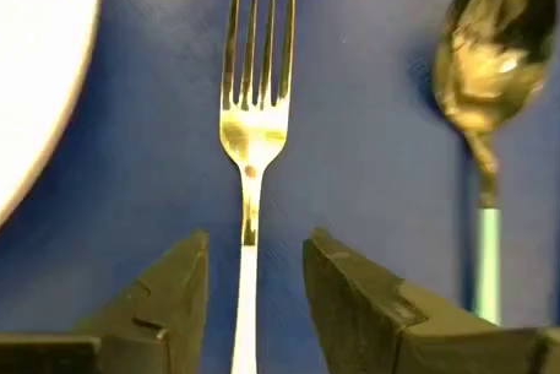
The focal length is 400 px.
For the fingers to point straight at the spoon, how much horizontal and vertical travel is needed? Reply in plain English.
7.5 centimeters to the right and 5.0 centimeters up in the gripper's own frame.
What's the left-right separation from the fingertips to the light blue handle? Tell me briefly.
Just about 7.6 centimeters to the right.
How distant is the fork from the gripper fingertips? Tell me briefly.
About 4.9 centimeters.
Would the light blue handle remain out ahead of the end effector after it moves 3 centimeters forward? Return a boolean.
False
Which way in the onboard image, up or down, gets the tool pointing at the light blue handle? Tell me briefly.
Direction: down.
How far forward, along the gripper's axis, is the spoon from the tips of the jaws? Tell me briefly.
Something like 3.7 centimeters.
